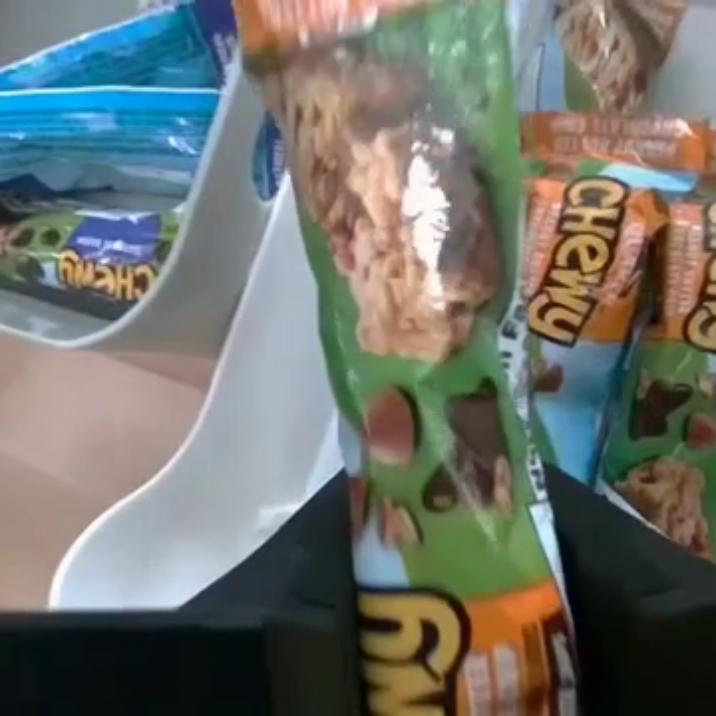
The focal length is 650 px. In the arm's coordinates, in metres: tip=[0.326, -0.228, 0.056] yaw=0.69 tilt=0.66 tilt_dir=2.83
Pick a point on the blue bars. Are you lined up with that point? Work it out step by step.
Blue bars: at (60, 148)
Where the gripper would land if it went straight down: (517, 472)
Offset right in the picture ≈ -0.127 m
Offset up in the picture ≈ 0.097 m
Picture right, in the arm's axes = (cos(yaw), sin(yaw)) = (cos(0.69), sin(0.69)) = (0.771, 0.637)
Picture up, in the arm's axes = (-sin(yaw), cos(yaw)) = (-0.637, 0.771)
Move = offset right × picture right + offset up × picture up = -0.127 × (0.771, 0.637) + 0.097 × (-0.637, 0.771) = (-0.160, -0.006) m
Goal = tip + move = (0.326, -0.228) + (-0.160, -0.006) = (0.166, -0.234) m
Length of the move = √((-0.160)² + (-0.006)²) = 0.160 m
Lined up (within 0.02 m)? 0.160 ≥ 0.02, so no
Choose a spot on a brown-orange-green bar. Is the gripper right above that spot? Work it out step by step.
Brown-orange-green bar: at (428, 317)
Where the gripper would land if it went straight down: (517, 472)
Offset right in the picture ≈ 0.014 m, ignoring height (the point only appears left of the landing spot because of the viewpoint)
Offset up in the picture ≈ 0.014 m
Picture right, in the arm's axes = (cos(yaw), sin(yaw)) = (cos(0.69), sin(0.69)) = (0.771, 0.637)
Picture up, in the arm's axes = (-sin(yaw), cos(yaw)) = (-0.637, 0.771)
Move = offset right × picture right + offset up × picture up = 0.014 × (0.771, 0.637) + 0.014 × (-0.637, 0.771) = (0.002, 0.020) m
Goal = tip + move = (0.326, -0.228) + (0.002, 0.020) = (0.328, -0.208) m
Length of the move = √(0.002² + 0.020²) = 0.02010 m
Lined up (within 0.02 m)? 0.02010 ≥ 0.02, so no
